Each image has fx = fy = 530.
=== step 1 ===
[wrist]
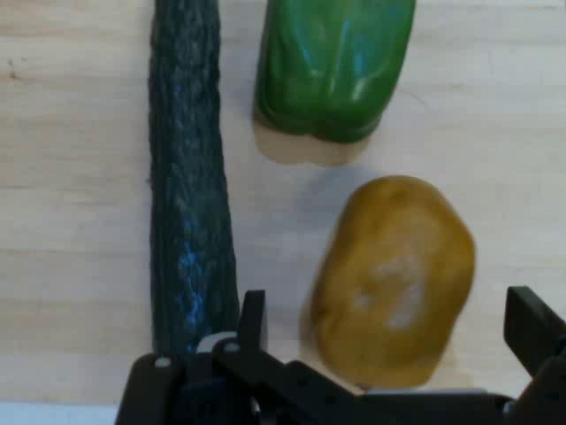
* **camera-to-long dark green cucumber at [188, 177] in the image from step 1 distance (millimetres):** 239
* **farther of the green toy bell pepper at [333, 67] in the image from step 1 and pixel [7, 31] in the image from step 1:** pixel [7, 31] in the image from step 1
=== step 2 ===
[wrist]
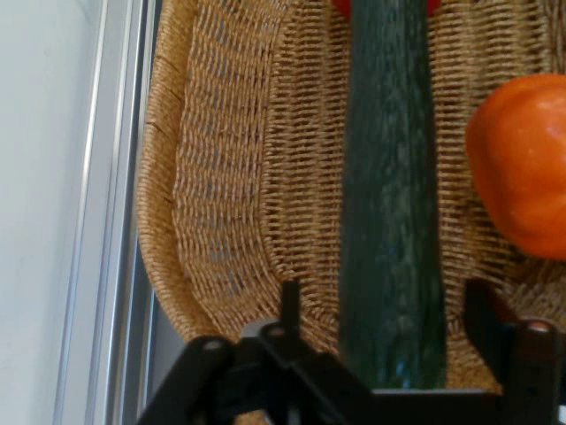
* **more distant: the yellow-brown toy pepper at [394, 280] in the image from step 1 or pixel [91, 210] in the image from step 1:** pixel [91, 210] in the image from step 1
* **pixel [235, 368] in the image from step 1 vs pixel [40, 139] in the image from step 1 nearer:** pixel [235, 368] in the image from step 1
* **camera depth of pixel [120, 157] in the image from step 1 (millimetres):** 280
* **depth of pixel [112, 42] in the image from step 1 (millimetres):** 296
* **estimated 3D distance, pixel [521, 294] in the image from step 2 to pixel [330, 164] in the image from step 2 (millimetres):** 137
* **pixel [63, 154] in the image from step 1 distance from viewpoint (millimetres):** 282
